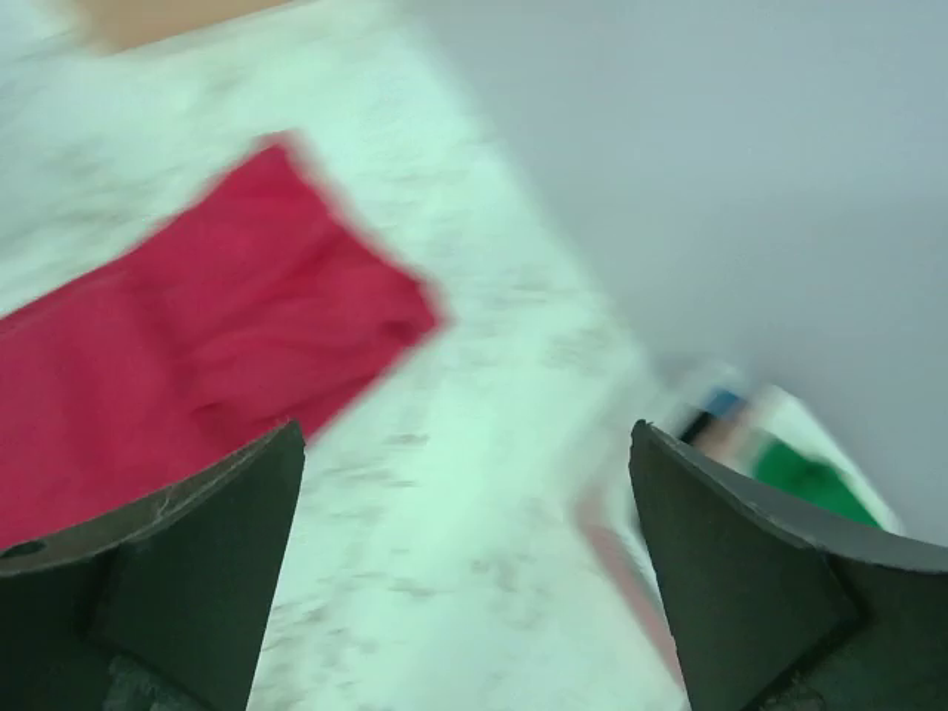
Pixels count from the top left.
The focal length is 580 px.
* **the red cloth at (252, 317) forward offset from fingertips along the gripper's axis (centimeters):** 23
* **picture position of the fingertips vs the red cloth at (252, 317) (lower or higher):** lower
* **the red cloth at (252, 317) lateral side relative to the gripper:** left
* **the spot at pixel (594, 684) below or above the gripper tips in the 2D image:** below
